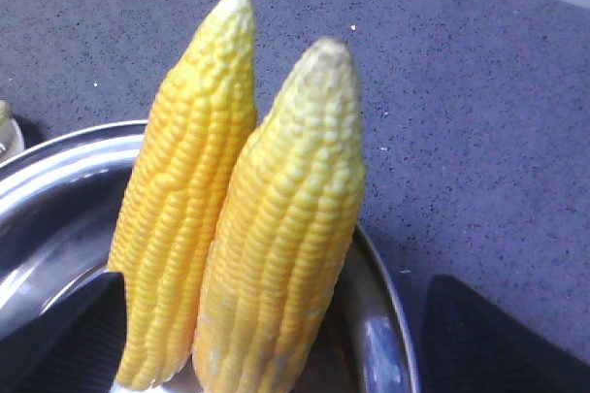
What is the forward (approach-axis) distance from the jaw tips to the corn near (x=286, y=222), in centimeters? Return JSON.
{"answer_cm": 2.4}
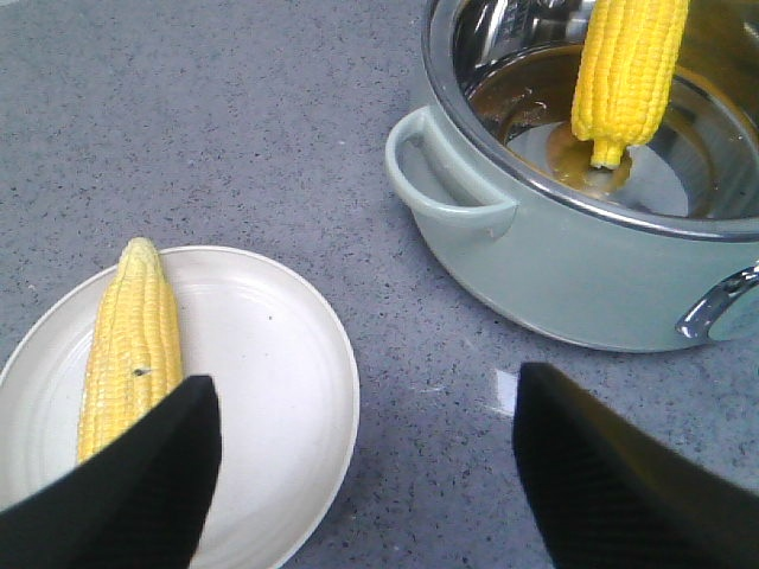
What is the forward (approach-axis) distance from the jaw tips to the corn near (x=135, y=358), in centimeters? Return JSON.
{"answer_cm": 16.2}
